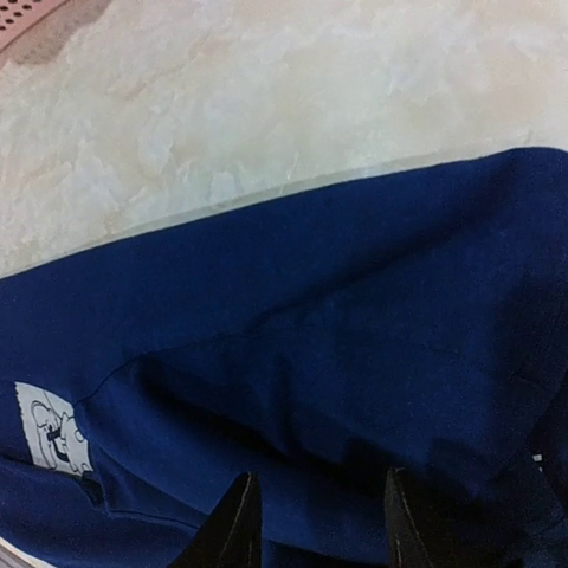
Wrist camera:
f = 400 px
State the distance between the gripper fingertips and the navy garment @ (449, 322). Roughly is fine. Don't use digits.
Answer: Seven centimetres.
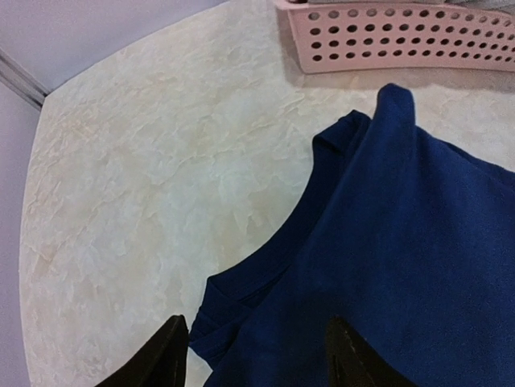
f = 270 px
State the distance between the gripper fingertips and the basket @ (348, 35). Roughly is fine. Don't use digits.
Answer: Twenty-one centimetres.
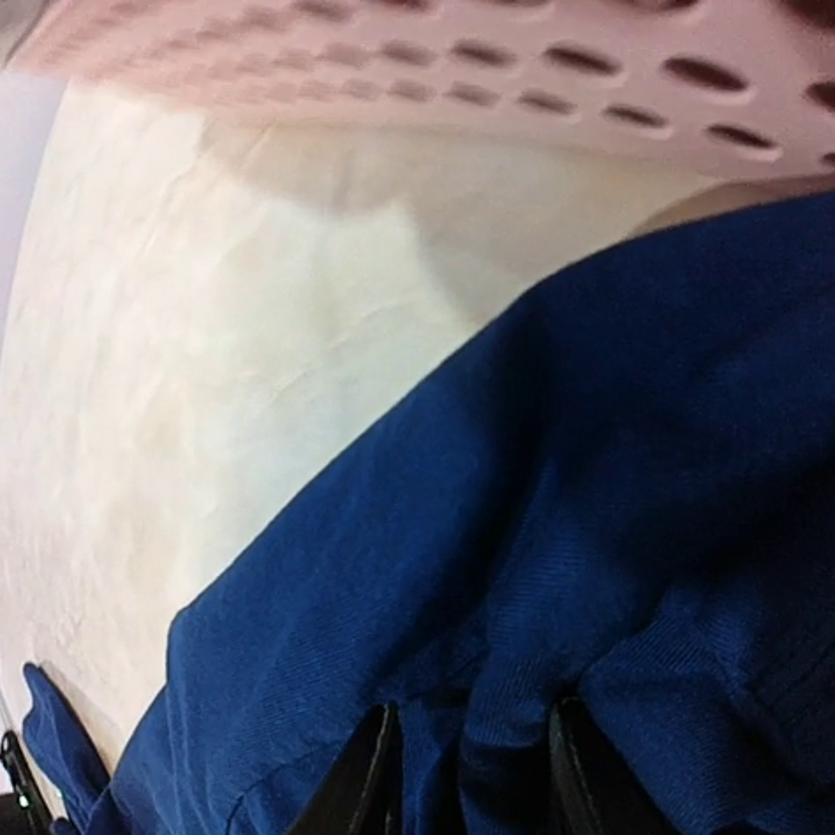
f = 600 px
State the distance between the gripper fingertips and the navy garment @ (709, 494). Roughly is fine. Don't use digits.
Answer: Five centimetres.
